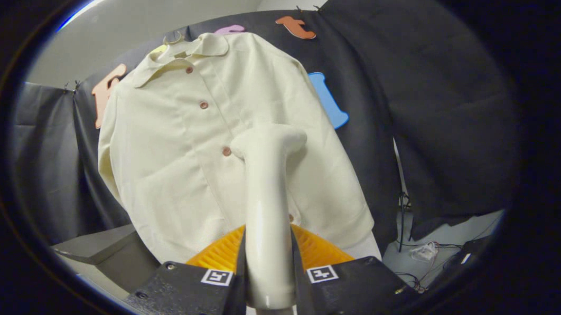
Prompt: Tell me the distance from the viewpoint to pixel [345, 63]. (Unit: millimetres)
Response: Pixel [345, 63] is at a depth of 694 millimetres.

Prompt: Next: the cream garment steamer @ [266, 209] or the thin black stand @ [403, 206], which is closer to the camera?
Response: Measured from the camera, the closer of the cream garment steamer @ [266, 209] and the thin black stand @ [403, 206] is the cream garment steamer.

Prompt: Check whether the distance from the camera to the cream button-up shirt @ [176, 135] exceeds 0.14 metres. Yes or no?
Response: Yes

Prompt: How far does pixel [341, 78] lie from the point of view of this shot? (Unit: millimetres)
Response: From where the picture was taken, pixel [341, 78] is about 704 millimetres away.

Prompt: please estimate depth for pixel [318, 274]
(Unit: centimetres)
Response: In camera coordinates, pixel [318, 274] has a depth of 6 centimetres.

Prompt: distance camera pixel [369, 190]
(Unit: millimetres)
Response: From where the picture was taken, pixel [369, 190] is about 701 millimetres away.

